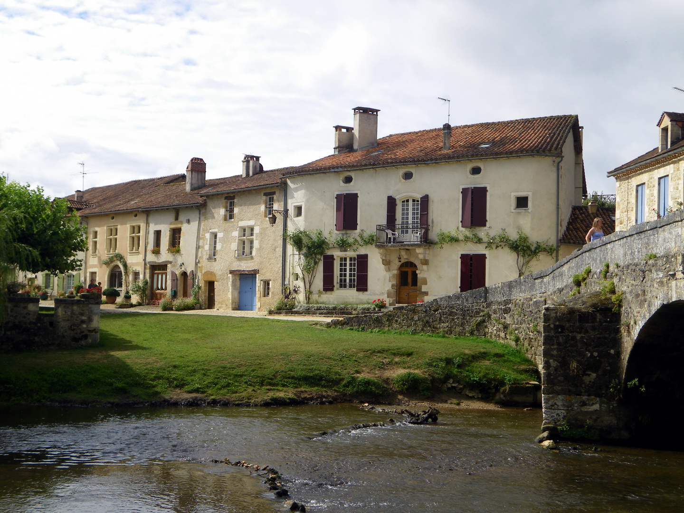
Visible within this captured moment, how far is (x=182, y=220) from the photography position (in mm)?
32375

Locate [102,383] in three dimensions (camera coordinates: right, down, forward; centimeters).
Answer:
(-460, 243, 1249)

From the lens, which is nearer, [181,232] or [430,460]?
[430,460]

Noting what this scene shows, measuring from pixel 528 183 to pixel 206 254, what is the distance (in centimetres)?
1564

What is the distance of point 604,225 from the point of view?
2397 centimetres

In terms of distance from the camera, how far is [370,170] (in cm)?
2602

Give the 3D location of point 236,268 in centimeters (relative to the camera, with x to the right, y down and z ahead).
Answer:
(-487, 56, 3003)

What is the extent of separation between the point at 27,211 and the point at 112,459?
15.3m

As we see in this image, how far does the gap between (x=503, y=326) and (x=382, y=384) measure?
454 cm

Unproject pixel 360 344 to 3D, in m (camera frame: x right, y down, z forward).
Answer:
(0.44, 2.10, 15.62)

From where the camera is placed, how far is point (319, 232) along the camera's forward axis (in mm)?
26844

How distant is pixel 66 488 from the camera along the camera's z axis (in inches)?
287

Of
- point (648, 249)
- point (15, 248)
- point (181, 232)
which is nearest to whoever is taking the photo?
point (648, 249)

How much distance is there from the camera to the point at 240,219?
98.6ft

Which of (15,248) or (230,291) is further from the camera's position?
(230,291)

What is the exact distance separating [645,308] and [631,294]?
562 mm

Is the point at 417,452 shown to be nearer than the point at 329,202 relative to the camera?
Yes

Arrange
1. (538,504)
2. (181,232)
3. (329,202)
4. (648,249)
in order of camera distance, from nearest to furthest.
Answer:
(538,504) < (648,249) < (329,202) < (181,232)

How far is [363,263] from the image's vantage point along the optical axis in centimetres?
2594

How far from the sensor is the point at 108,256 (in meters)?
35.1

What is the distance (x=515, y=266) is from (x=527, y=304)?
8264mm

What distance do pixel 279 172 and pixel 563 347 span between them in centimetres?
2277

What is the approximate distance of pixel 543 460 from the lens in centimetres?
866
